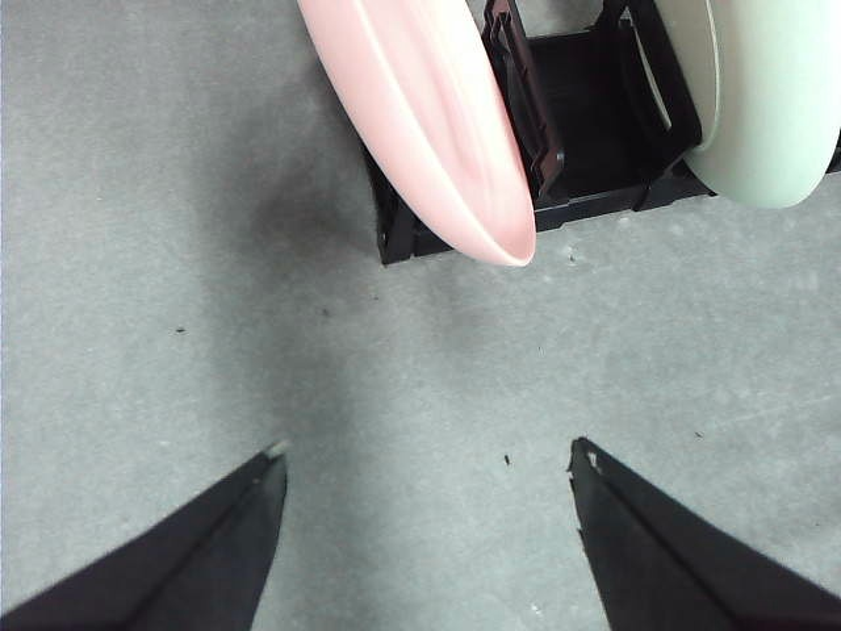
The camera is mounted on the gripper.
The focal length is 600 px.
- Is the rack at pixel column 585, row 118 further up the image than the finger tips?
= Yes.
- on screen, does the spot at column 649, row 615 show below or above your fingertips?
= Below.
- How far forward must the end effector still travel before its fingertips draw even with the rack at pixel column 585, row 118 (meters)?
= 0.281
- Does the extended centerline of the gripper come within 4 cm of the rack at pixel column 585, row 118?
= No.
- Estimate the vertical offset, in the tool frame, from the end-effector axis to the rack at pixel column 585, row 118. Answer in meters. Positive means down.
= -0.056
